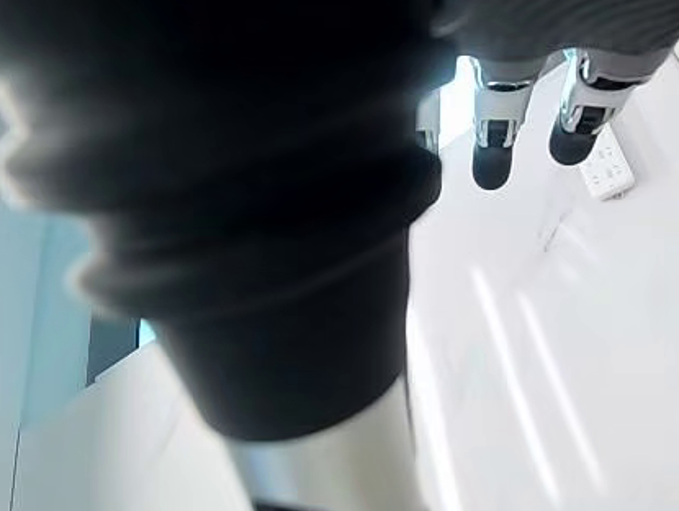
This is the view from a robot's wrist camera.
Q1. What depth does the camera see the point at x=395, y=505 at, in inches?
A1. 2.7 in.

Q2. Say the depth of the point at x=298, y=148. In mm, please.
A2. 50 mm.

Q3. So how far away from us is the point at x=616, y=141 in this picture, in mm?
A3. 659 mm.

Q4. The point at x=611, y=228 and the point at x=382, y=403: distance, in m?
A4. 0.674 m.

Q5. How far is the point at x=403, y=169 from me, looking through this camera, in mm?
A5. 60 mm.

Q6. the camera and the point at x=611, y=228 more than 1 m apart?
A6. Nope.

